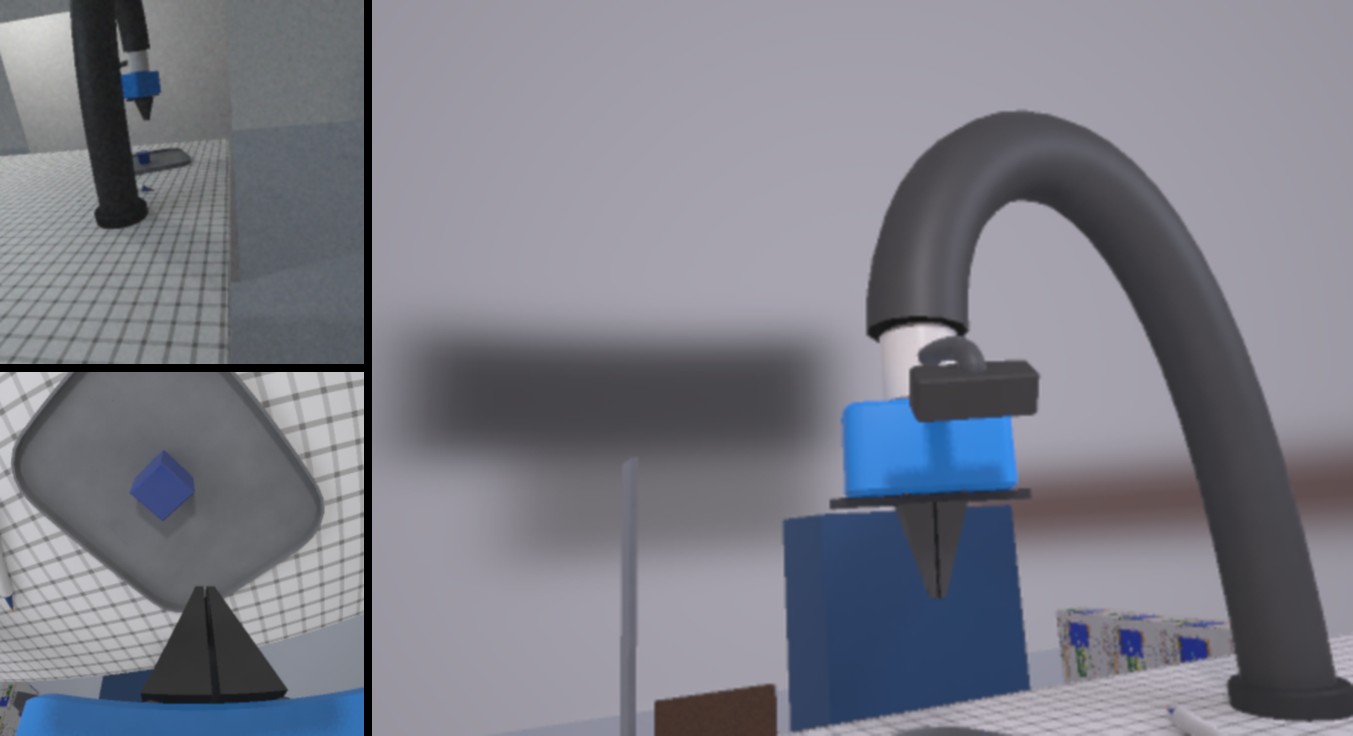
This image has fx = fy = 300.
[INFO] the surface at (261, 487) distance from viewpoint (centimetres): 22.0
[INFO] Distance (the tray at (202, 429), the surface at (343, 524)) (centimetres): 15.0
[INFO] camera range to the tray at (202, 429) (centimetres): 19.5
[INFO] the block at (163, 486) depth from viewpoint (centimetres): 18.8
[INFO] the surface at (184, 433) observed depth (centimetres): 19.6
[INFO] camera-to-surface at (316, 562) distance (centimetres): 26.6
